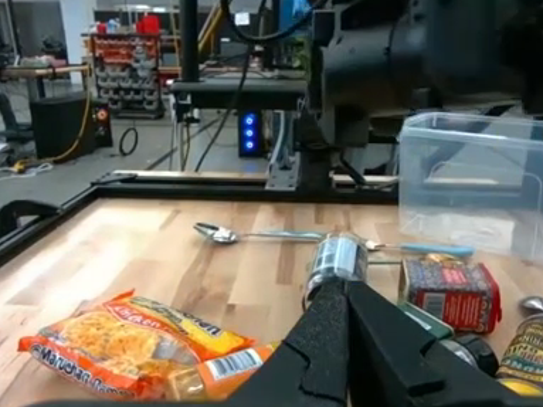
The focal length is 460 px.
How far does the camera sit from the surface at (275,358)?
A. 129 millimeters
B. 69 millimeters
B. 69 millimeters
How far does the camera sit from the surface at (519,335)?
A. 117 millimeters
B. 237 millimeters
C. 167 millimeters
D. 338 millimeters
D. 338 millimeters
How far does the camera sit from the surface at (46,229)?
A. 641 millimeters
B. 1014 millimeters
A. 641 millimeters
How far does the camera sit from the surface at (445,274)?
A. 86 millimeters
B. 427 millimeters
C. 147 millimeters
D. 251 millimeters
B. 427 millimeters
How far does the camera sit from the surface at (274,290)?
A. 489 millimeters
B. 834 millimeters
A. 489 millimeters
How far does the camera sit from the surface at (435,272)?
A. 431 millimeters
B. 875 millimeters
A. 431 millimeters
